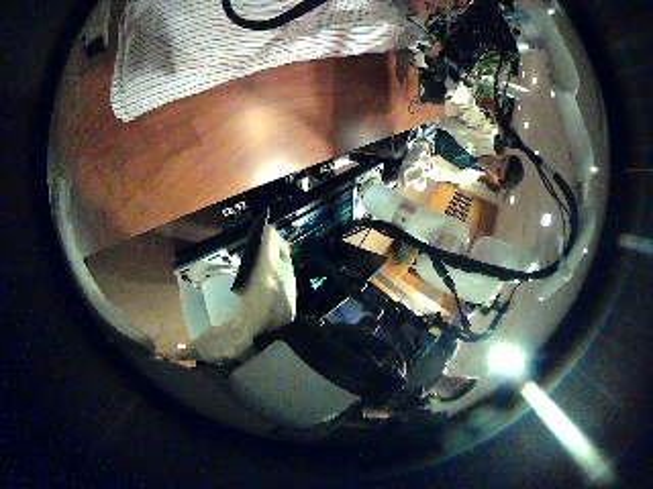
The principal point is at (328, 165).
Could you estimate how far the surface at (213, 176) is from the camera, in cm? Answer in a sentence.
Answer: The depth is 14.6cm.
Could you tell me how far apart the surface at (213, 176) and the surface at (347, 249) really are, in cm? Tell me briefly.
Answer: Approximately 44.3cm.
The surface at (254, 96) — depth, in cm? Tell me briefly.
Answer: 14.7cm or so.
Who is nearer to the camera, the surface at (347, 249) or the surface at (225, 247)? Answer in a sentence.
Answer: The nearer one is the surface at (225, 247).
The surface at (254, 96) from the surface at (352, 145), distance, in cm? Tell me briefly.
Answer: Estimated: 18.1cm.
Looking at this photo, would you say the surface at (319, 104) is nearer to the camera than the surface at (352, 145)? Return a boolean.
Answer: true
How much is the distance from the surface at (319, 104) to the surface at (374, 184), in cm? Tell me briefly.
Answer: 32.4cm
